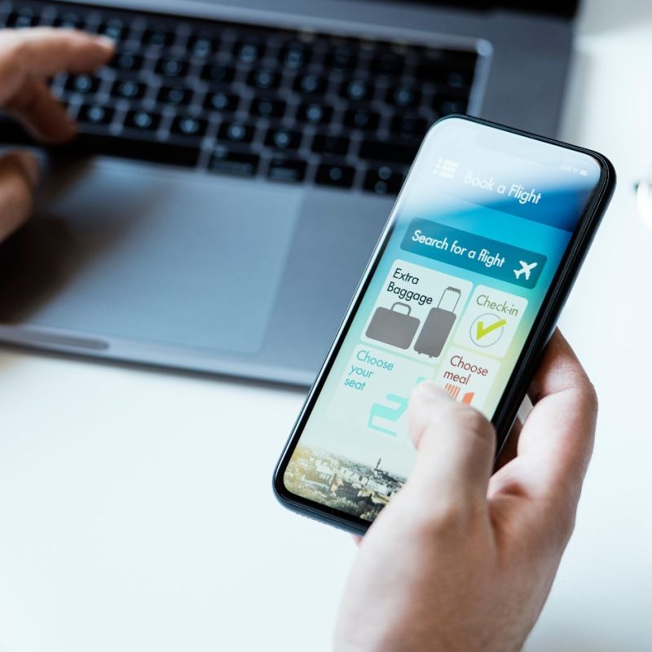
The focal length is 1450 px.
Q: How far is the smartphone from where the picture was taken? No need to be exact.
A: around 18 inches
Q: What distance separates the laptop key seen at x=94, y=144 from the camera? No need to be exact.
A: around 23 inches
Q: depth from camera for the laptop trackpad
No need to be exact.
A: around 22 inches
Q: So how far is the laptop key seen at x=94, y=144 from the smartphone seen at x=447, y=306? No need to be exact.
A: around 7 inches
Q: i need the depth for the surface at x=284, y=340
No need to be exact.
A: around 20 inches
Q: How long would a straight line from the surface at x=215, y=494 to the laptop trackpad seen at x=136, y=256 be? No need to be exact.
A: around 4 inches
